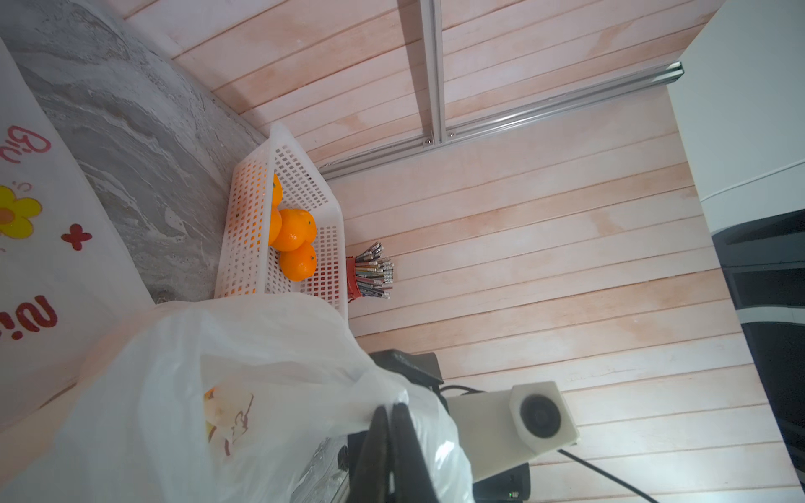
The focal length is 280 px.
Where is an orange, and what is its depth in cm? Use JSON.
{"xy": [297, 263], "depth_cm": 51.9}
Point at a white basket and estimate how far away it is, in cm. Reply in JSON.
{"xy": [250, 273], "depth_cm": 34.7}
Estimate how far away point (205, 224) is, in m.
0.392
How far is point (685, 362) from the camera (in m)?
0.639
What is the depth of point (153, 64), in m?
0.362
